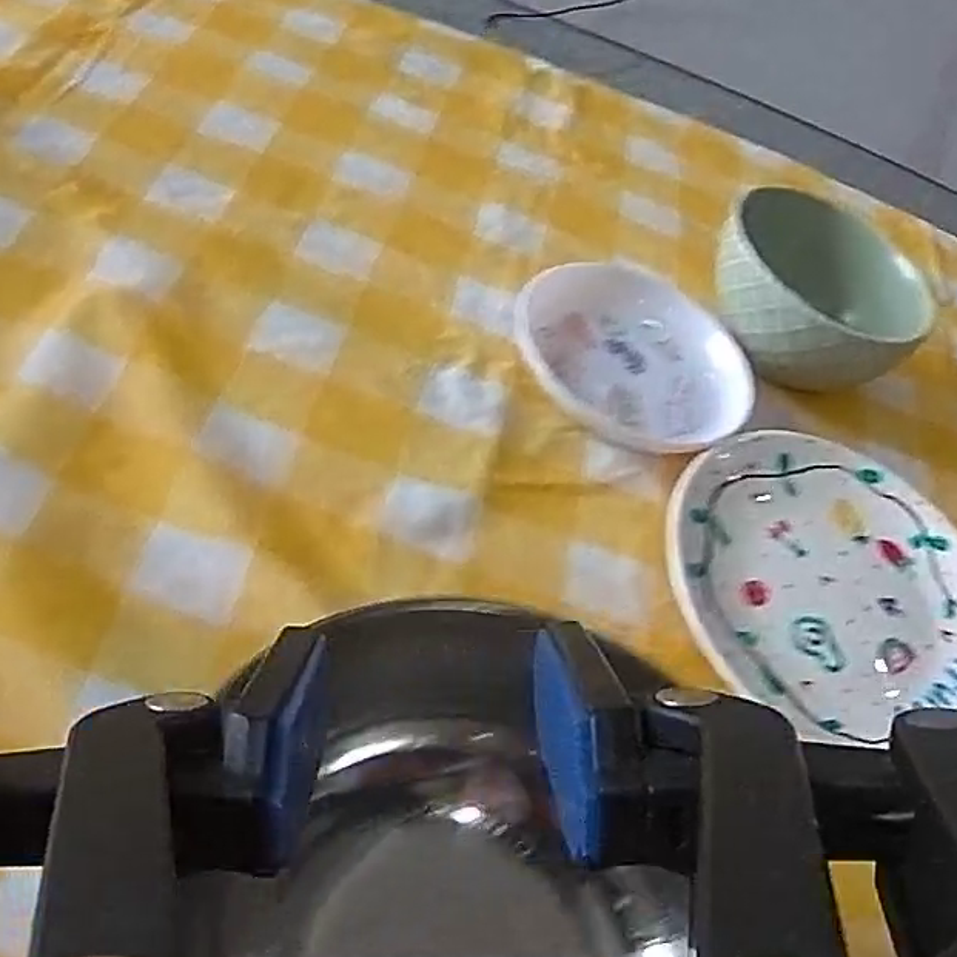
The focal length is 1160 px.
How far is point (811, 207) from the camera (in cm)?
48.4
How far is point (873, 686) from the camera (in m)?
0.358
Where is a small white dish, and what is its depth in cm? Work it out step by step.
Pixel: (612, 341)
Endpoints: (530, 282), (731, 432)
Size in pixels = sqrt((731 - 530)^2 + (432 - 282)^2) = 251 px
Real size: about 9.5 cm
Depth = focal length * real size / size in pixels = 1160 * 9.5 / 251 = 43.9 cm
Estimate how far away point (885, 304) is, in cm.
47.3
